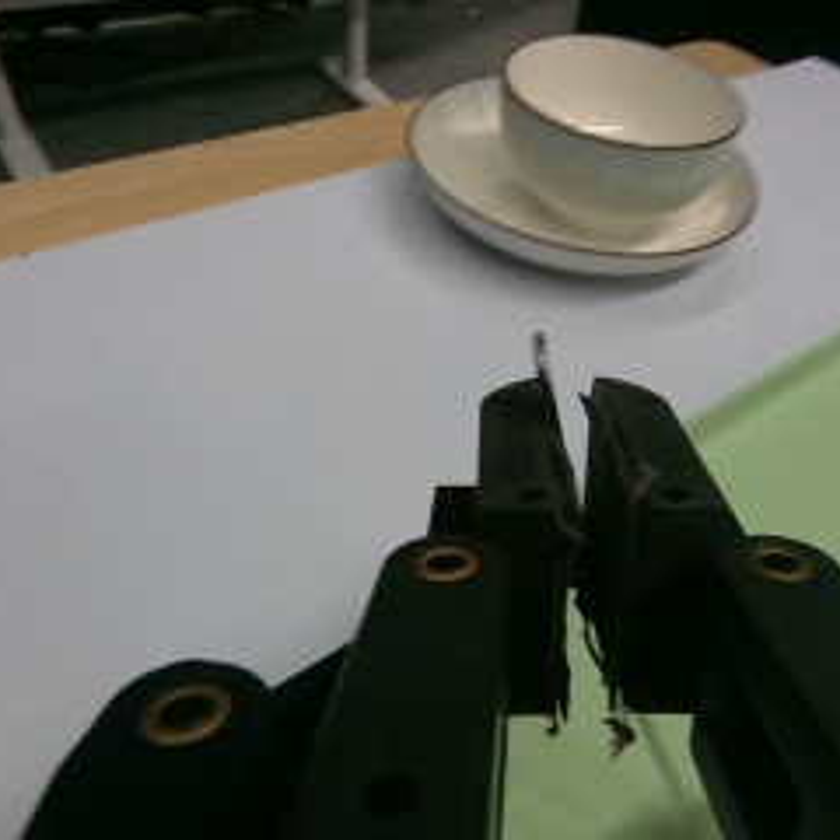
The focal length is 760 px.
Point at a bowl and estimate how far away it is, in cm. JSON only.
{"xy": [624, 120], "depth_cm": 39.7}
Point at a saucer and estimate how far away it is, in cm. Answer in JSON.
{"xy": [456, 148], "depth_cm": 41.4}
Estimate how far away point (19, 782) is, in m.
0.19
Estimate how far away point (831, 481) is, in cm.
29.4
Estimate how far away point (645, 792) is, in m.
0.20
